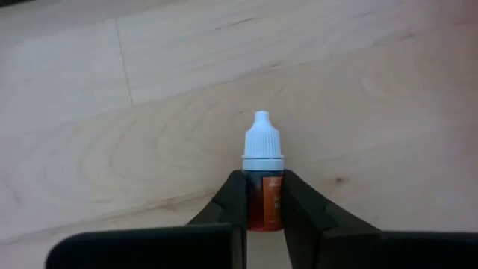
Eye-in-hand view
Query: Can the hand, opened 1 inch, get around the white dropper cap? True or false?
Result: true
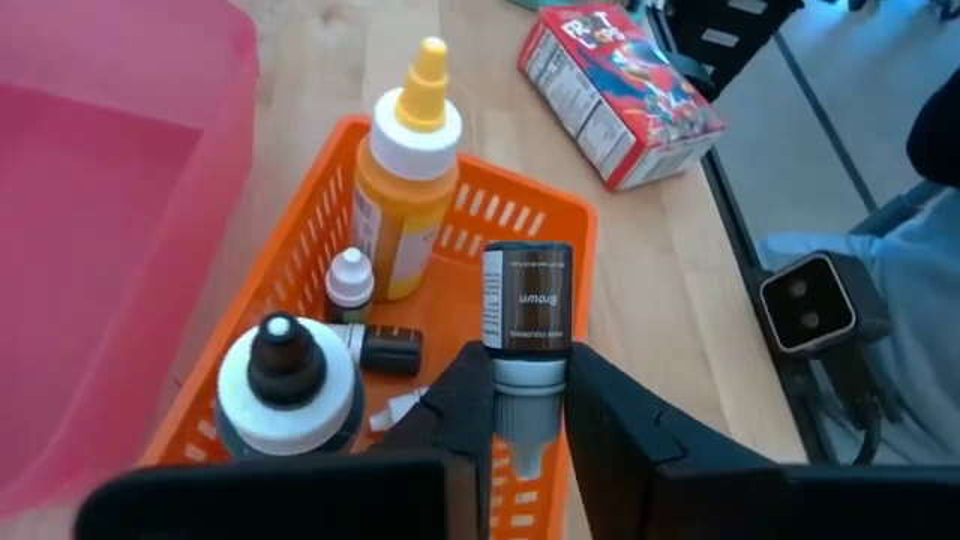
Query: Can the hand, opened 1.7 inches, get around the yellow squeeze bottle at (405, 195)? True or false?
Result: true
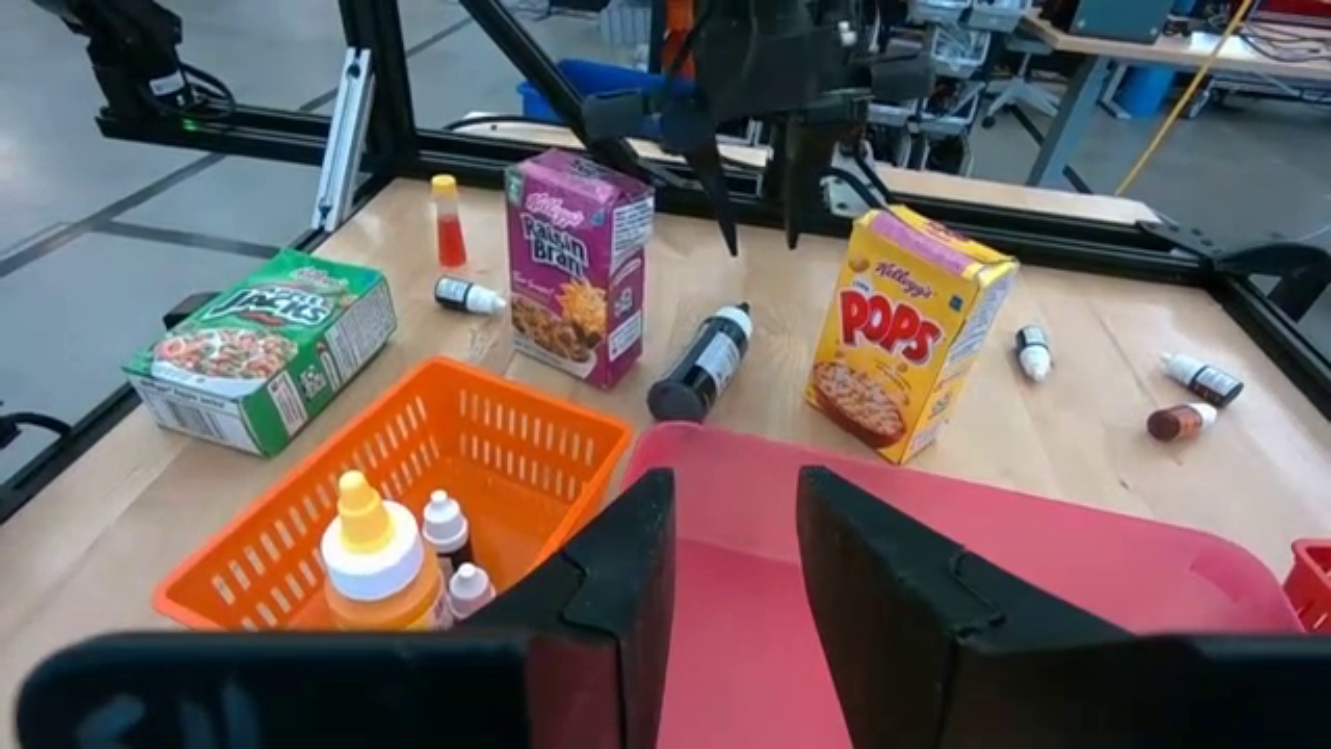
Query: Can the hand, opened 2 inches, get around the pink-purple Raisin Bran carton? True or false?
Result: false
